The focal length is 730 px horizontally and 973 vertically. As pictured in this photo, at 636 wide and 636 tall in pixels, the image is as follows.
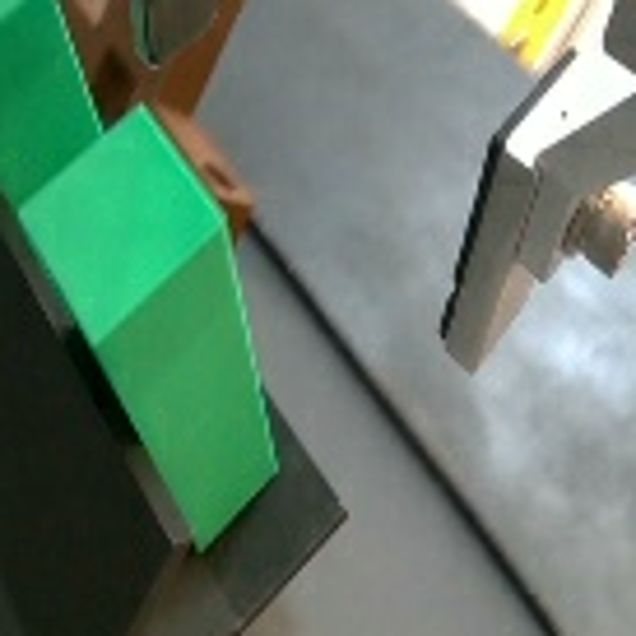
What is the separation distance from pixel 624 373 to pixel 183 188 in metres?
0.308

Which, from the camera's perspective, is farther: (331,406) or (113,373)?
(331,406)

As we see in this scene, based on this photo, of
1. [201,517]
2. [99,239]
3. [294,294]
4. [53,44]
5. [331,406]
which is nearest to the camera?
[99,239]

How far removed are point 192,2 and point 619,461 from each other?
290mm

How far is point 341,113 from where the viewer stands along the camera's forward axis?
454 mm

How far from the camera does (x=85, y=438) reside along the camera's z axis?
15.6cm

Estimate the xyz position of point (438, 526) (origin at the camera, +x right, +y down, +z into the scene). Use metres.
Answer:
(0.054, 0.071, 0.337)

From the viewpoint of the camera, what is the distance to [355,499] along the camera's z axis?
0.306m

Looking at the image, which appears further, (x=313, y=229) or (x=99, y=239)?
(x=313, y=229)

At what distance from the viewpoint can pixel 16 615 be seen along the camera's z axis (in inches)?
6.66

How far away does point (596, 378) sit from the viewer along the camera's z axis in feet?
1.250

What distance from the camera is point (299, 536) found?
21.4 centimetres

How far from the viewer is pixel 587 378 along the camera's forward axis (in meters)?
0.381

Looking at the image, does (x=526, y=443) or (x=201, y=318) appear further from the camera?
(x=526, y=443)

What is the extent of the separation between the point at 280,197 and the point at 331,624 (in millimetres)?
229

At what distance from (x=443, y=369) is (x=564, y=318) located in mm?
69

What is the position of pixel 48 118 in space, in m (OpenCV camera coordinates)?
(-0.070, -0.039, 0.183)

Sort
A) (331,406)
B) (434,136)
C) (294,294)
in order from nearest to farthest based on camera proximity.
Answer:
(331,406) < (294,294) < (434,136)

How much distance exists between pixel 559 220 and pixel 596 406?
295mm

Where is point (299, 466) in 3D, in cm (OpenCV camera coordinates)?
(-0.6, 3.4, 22.2)

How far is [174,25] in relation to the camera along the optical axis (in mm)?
155

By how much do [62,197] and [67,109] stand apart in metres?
0.055

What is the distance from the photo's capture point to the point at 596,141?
97mm
